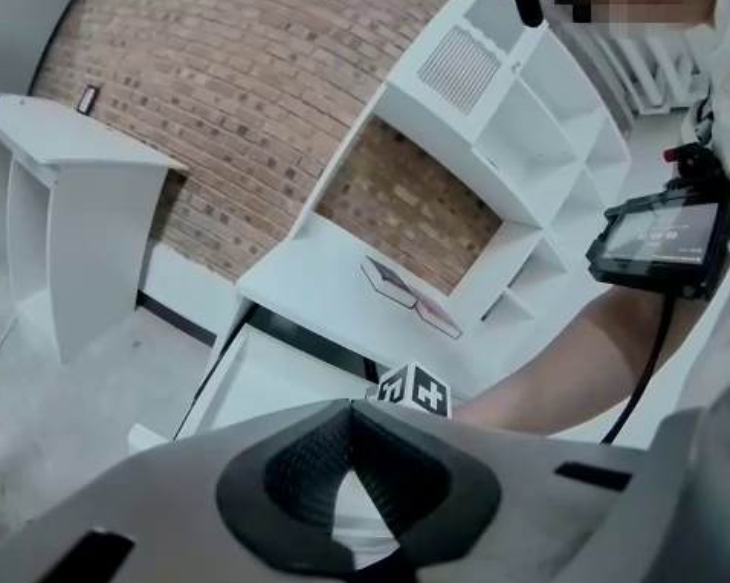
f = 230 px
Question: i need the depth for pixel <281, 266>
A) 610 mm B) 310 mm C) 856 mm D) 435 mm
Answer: D) 435 mm

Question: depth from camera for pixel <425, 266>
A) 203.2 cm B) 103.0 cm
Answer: B) 103.0 cm

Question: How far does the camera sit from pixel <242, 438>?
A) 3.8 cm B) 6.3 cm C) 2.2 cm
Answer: B) 6.3 cm

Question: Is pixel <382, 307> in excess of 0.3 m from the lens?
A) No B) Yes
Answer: B) Yes

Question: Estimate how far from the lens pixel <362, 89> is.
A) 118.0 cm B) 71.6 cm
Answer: B) 71.6 cm

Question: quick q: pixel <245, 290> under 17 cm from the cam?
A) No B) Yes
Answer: A) No

